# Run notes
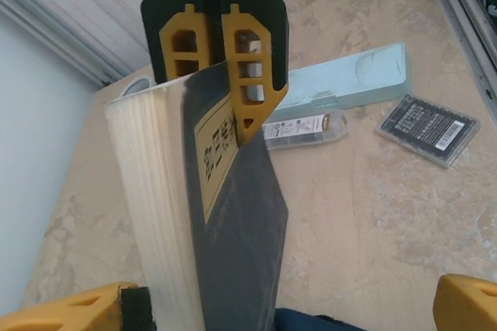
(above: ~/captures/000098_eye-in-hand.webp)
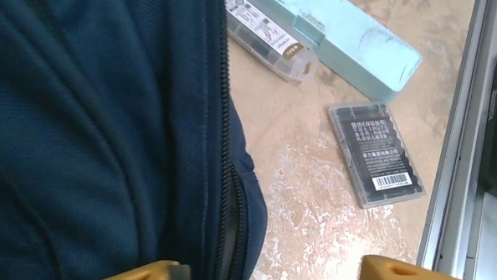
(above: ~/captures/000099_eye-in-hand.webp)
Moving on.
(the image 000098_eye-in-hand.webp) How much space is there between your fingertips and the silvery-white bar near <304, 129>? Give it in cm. 35.4 centimetres
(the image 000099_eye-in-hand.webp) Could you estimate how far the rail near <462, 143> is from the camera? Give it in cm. 31.2 centimetres
